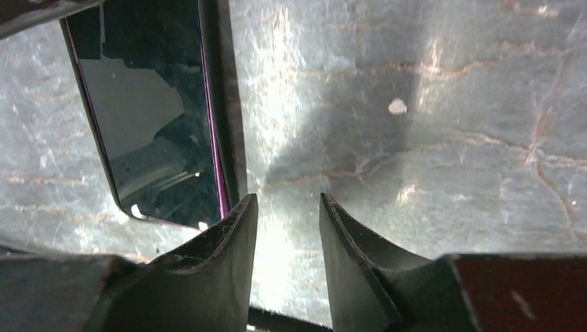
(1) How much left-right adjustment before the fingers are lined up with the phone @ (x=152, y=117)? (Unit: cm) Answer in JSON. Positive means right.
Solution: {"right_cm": -6.9}
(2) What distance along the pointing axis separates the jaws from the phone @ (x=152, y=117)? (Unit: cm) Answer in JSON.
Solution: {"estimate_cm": 3.5}
